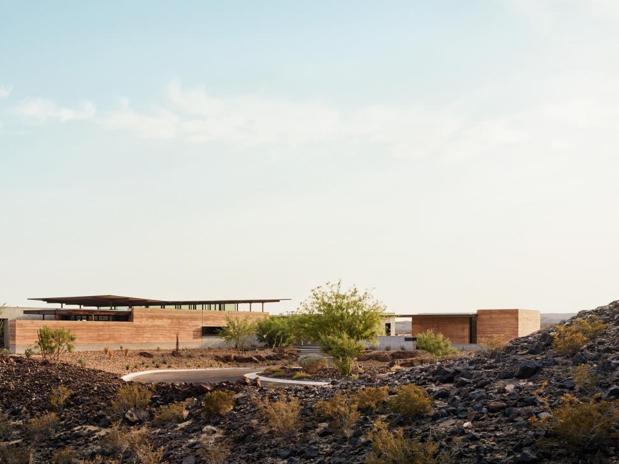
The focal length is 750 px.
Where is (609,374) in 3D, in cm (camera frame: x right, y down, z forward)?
(555, 271, 1507)

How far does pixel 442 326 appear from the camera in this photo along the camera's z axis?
220ft

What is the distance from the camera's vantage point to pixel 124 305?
66119 mm

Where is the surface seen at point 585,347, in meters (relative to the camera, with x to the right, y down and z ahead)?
(5.98, 2.57, 17.59)

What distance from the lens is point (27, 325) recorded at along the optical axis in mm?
42533

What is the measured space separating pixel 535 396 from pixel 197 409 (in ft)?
25.8

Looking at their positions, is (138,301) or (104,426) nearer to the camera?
(104,426)

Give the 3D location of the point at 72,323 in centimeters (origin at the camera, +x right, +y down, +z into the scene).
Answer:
(-1453, 566, 4444)

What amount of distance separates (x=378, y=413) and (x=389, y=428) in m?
0.97

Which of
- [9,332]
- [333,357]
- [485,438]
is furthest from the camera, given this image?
[9,332]

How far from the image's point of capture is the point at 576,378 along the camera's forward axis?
14.8 metres

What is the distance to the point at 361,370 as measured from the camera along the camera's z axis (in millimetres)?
28212

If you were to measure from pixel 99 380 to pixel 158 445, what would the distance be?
5.93 metres

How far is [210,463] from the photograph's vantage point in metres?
14.6

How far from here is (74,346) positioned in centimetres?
4320

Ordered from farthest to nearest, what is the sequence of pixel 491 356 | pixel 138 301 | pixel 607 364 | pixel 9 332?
pixel 138 301 > pixel 9 332 > pixel 491 356 > pixel 607 364

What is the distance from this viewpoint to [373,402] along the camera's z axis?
15.9 metres

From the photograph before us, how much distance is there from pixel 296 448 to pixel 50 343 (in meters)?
27.8

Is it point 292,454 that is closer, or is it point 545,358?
point 292,454

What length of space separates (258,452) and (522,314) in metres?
52.4

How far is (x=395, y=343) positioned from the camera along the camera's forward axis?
58.3m

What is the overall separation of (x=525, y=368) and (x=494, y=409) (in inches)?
103

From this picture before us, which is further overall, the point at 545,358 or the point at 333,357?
the point at 333,357
